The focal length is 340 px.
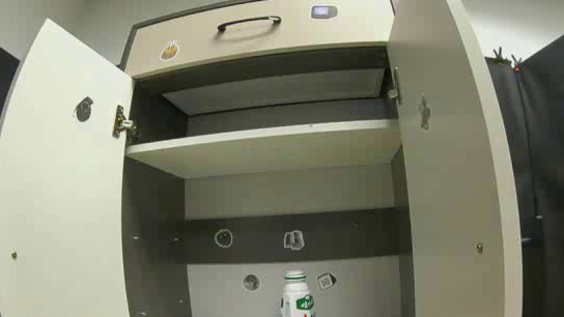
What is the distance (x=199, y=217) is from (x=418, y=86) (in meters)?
0.563

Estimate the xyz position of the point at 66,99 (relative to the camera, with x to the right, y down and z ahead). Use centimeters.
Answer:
(-30.8, -10.4, 39.2)

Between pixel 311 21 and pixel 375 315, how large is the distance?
0.665 m

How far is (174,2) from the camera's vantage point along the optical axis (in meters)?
1.717

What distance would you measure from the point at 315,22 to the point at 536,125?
976 mm

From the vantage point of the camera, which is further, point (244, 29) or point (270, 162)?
point (270, 162)

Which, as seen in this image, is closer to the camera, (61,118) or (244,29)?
(61,118)

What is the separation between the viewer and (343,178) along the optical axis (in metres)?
0.694

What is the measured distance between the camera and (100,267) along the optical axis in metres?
0.414

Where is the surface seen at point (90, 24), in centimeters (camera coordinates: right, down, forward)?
(-129.5, -104.7, 176.2)

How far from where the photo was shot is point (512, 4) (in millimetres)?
1555

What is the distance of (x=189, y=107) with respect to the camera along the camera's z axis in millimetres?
764

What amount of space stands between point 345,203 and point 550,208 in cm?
79.6

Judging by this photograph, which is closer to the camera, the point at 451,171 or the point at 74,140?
the point at 451,171

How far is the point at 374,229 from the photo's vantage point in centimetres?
65.2

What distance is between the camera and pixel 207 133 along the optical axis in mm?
810

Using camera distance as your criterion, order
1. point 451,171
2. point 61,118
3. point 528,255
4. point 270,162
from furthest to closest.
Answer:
point 528,255 → point 270,162 → point 61,118 → point 451,171

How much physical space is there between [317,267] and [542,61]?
117.5 centimetres

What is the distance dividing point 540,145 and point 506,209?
3.566ft

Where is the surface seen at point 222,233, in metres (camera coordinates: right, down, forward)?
(-0.135, 0.184, 0.705)

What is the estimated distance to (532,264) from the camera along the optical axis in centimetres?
84.4

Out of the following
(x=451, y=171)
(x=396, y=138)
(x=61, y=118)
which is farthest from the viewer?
(x=396, y=138)

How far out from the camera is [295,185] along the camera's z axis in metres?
0.707
